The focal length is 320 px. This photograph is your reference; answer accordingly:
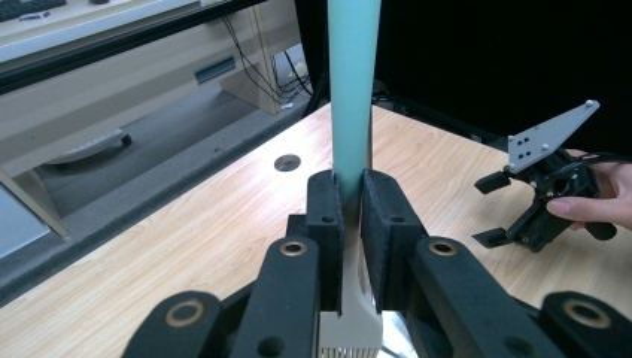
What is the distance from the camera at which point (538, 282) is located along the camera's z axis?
1.239ft

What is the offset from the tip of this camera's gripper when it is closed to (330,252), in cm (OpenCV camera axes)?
(-0.6, 1.0, -3.6)

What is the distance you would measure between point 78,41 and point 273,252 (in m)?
1.396

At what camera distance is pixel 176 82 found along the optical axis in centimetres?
146.0

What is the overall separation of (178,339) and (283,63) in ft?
7.144

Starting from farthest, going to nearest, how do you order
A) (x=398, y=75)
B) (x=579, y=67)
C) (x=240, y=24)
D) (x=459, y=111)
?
(x=240, y=24)
(x=398, y=75)
(x=459, y=111)
(x=579, y=67)

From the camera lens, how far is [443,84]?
1183mm

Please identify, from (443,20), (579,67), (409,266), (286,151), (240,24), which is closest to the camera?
(409,266)

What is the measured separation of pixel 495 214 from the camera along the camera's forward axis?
1.498 feet

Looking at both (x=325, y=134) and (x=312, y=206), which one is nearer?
(x=312, y=206)

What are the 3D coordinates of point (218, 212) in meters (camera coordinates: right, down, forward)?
(-0.158, 0.054, 0.522)

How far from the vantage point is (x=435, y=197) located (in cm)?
49.1

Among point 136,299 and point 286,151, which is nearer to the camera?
point 136,299

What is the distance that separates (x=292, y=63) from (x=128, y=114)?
1092 mm

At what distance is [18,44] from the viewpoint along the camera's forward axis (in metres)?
1.009

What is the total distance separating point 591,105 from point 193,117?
79.59 inches

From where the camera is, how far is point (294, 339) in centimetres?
4.8

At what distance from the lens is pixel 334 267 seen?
7.8 centimetres

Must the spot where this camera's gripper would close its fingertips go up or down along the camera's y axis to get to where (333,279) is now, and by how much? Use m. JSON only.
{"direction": "down", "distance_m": 0.017}

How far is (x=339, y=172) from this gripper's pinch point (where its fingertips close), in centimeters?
1.7

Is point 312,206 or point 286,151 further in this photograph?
point 286,151

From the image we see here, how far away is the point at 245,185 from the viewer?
0.563 meters

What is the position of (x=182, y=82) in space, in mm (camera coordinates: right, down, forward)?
(-613, -443, 1479)

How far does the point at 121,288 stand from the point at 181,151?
1430 millimetres

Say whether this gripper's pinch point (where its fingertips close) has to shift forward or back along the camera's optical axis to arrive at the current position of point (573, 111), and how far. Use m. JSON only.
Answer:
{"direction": "forward", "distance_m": 0.196}

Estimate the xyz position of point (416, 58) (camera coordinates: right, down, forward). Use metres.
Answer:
(0.378, -0.453, 1.215)

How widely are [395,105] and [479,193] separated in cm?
104.1
